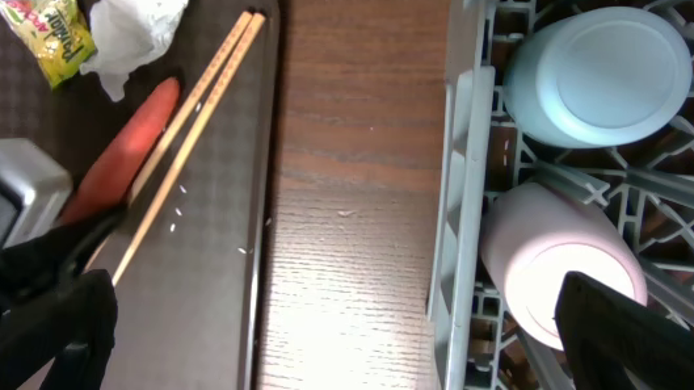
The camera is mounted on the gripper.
**How far does the hand need to go straight ahead to be even with the carrot at [105, 184]? I need it in cm. Leave out the unit.**
19.0

**Looking at the image, how far left or right of the fingertips is the light blue cup at [601, 70]? I need it in cm. Leave out the unit. Count right as positive.**
10.4

**Tool tip moves 20 cm along its heading. Still short of the light blue cup at [601, 70] afterwards? Yes or no?**
no

**left/right distance from the fingertips to the carrot at [105, 184]
I need it in cm. Leave out the unit. Positive means right.**
-16.8

